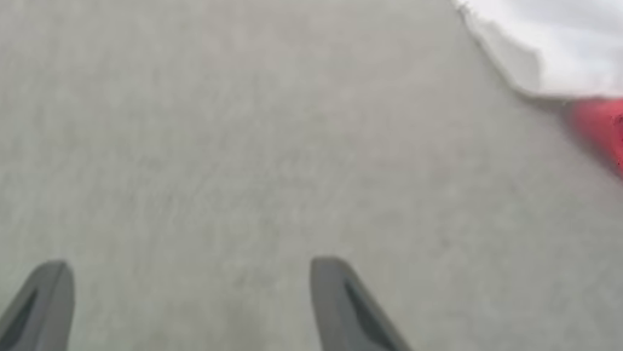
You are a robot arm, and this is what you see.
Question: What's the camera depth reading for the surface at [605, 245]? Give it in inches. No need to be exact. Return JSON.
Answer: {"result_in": 8}

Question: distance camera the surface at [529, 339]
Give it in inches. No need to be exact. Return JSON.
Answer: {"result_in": 7}

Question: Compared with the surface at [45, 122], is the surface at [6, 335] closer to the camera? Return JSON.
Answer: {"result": true}

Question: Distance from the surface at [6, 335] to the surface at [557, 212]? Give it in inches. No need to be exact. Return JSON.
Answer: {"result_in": 7}

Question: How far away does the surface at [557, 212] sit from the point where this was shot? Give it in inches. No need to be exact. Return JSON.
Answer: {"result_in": 8}

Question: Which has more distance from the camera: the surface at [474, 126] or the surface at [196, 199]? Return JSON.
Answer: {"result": "surface at [474, 126]"}

